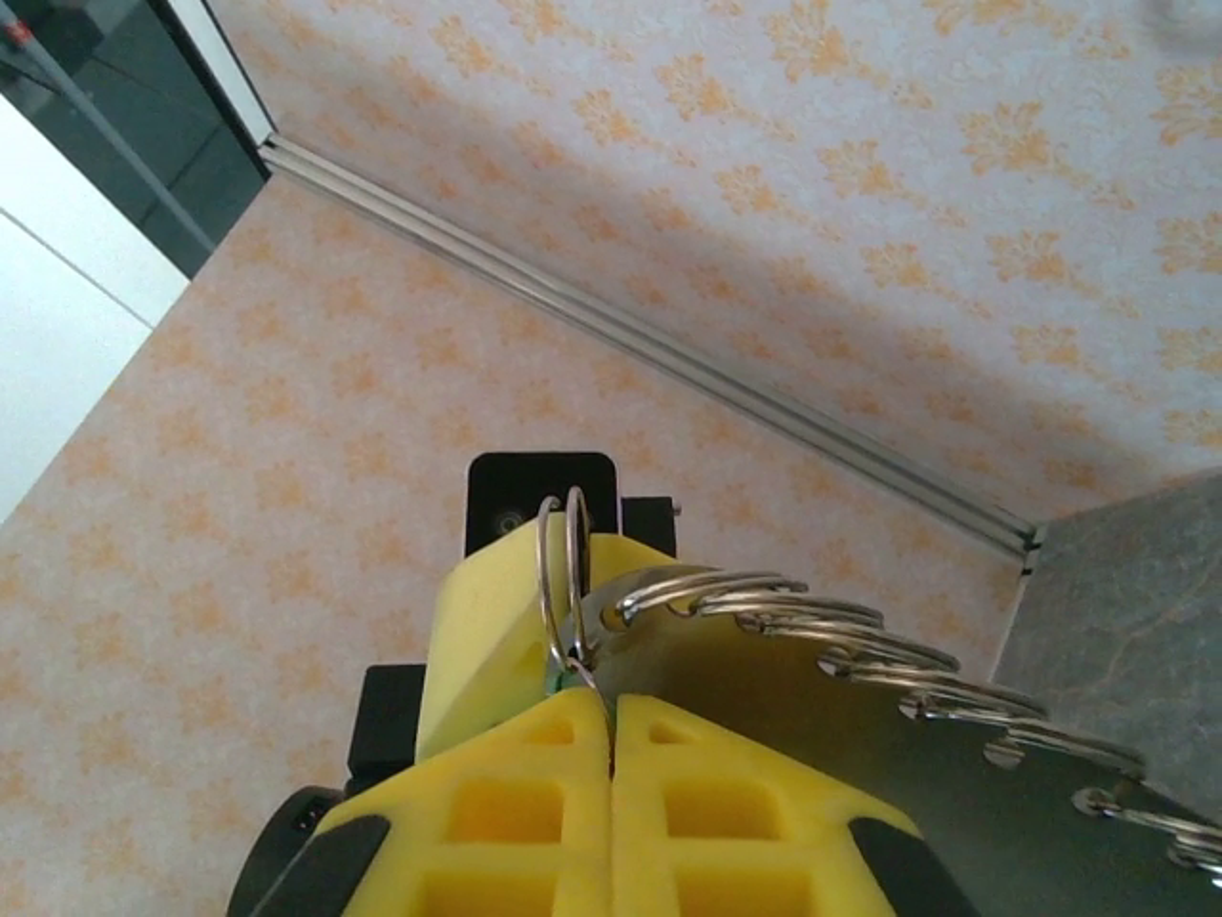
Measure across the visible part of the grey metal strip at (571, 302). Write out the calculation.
Real span: about 95.3 cm
Endpoints: (268, 143), (1027, 541)
Apparent span = sqrt((1027 - 268)^2 + (541 - 143)^2) = 857 px
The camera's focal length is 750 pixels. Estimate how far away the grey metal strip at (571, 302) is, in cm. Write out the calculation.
Distance = focal length * real span / apparent span = 750 * 95.3 / 857 = 83.4 cm
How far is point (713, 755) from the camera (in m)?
0.07
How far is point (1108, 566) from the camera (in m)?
0.61
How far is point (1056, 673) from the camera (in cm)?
60.6
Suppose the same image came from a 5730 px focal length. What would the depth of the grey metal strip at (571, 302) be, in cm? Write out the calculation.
Distance = focal length * real span / apparent span = 5730 * 95.3 / 857 = 637.2 cm
